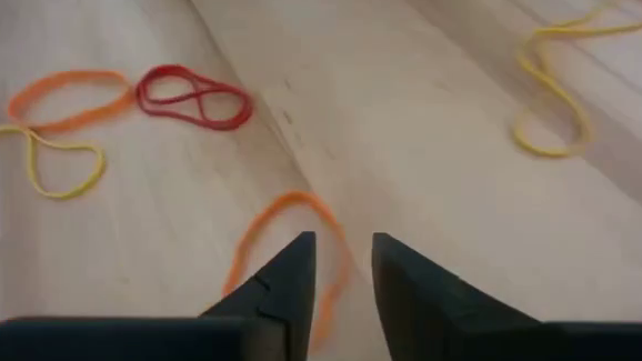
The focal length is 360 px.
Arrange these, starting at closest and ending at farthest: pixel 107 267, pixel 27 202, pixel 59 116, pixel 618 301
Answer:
pixel 618 301 < pixel 107 267 < pixel 27 202 < pixel 59 116

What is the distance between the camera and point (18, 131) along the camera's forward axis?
200 millimetres

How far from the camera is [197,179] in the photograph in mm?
173

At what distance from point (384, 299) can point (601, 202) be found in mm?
118

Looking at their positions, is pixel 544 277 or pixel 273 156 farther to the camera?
pixel 273 156

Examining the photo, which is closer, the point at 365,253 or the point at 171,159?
the point at 365,253

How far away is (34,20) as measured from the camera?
25.1 cm

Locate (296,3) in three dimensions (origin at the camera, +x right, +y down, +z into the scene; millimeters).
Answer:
(-16, -113, 231)

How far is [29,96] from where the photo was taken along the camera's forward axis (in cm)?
21.3

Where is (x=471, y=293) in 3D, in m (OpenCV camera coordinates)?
(0.028, 0.021, 0.068)

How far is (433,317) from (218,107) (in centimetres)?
16.4

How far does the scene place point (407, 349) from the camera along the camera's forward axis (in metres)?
0.08

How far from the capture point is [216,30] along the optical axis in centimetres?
22.6

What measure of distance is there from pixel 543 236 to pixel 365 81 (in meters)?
0.11

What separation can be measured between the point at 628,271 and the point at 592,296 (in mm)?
18

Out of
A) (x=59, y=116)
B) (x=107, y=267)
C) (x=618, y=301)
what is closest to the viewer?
(x=618, y=301)

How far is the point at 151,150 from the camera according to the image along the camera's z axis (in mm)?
184

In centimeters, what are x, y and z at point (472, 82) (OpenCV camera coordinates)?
(7.8, -5.0, 18.7)

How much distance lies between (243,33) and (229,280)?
15.2cm

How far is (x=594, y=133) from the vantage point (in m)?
0.17

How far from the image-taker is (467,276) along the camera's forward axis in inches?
5.52

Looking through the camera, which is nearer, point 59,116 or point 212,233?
point 212,233

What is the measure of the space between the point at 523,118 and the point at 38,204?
9.51 inches
